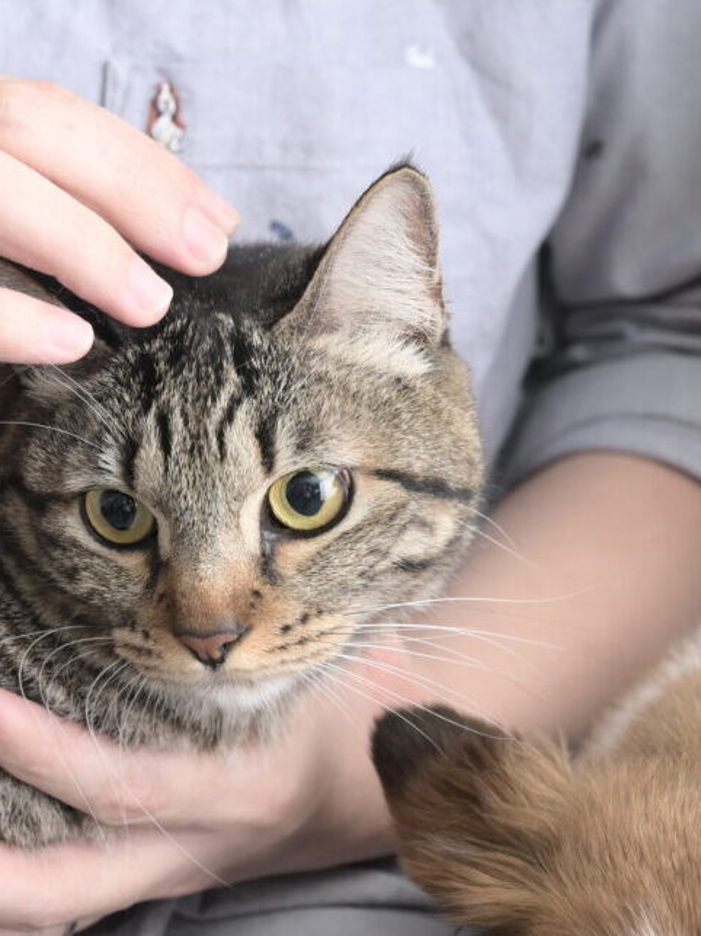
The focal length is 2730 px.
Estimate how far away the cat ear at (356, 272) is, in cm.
62.2
